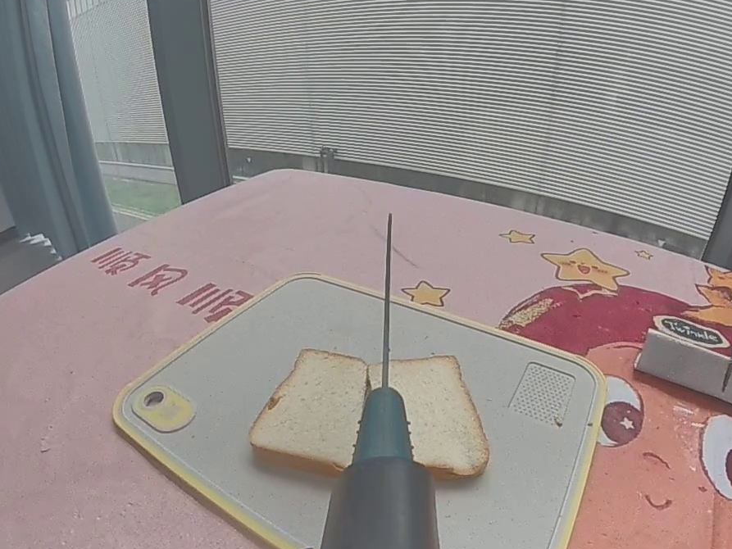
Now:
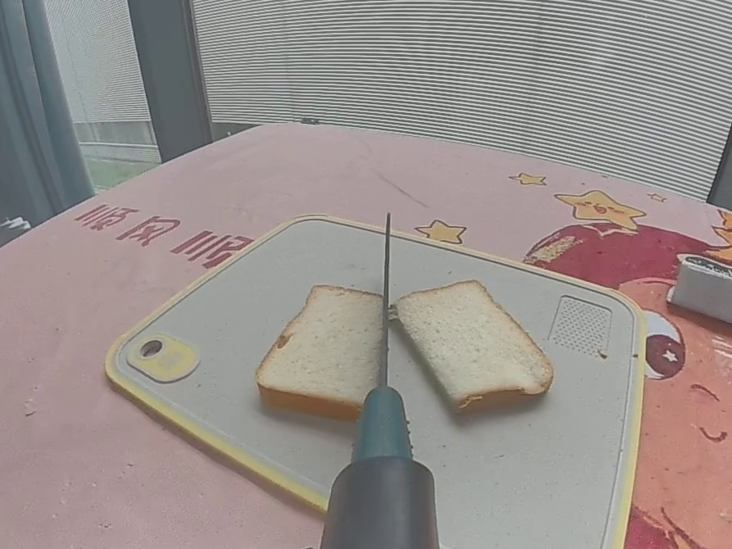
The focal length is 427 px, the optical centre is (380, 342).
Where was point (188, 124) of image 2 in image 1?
[205, 150]
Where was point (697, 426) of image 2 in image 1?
[643, 494]
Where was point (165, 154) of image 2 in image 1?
[180, 183]
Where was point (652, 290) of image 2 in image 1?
[621, 355]
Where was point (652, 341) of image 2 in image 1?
[610, 408]
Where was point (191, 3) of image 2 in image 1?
[212, 40]
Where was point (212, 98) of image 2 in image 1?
[230, 125]
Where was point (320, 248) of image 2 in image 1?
[311, 308]
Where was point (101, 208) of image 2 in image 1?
[115, 252]
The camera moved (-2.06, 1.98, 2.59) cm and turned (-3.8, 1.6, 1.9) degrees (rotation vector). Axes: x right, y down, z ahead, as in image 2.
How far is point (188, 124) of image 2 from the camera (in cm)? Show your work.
In image 1: (205, 150)
Lens distortion: too large to triangulate
Depth ≈ 117.0 cm
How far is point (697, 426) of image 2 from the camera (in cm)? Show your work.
In image 1: (643, 494)
Lens distortion: too large to triangulate
Depth ≈ 17.1 cm
